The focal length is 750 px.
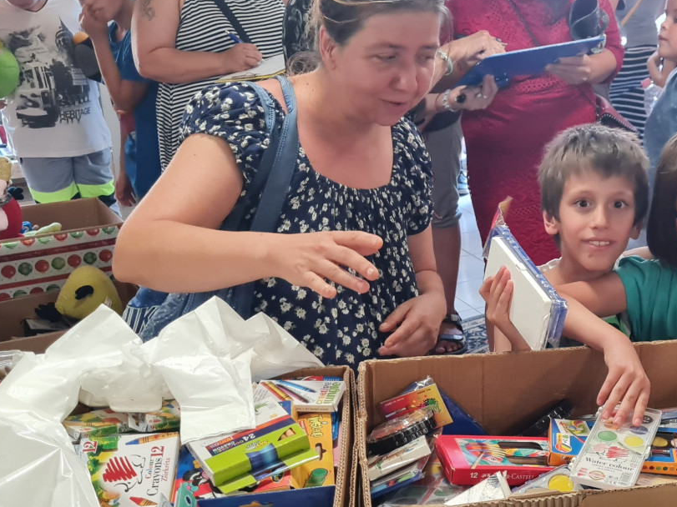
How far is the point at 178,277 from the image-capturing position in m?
1.06

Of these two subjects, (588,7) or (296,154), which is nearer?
(296,154)

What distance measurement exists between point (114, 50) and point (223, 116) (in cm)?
170

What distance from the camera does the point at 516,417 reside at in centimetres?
105

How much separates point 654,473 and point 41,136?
2.61 metres

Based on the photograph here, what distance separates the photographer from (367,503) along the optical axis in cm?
80

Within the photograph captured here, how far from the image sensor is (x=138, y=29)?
223 cm

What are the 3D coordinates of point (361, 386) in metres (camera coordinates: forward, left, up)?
(0.98, -0.03, -0.17)

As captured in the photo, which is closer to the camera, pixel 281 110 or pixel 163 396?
pixel 163 396

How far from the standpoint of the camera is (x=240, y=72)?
2.23 metres

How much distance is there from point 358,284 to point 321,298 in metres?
0.27

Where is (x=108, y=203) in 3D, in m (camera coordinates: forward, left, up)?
(3.12, 0.93, 0.21)

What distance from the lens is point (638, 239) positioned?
143 cm

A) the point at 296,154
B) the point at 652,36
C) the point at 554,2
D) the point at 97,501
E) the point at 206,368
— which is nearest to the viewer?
the point at 97,501

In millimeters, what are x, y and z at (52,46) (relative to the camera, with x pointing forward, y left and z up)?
(2796, 1043, 759)

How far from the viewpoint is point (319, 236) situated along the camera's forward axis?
3.10 feet

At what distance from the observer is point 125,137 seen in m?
2.70

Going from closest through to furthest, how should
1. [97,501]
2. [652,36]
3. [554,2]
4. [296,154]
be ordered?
[97,501] → [296,154] → [554,2] → [652,36]

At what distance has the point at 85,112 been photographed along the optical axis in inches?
115

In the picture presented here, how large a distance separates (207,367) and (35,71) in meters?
2.21

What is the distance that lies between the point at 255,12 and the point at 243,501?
1.74 m

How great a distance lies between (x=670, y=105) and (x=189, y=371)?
1597 millimetres

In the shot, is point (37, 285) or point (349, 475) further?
point (37, 285)
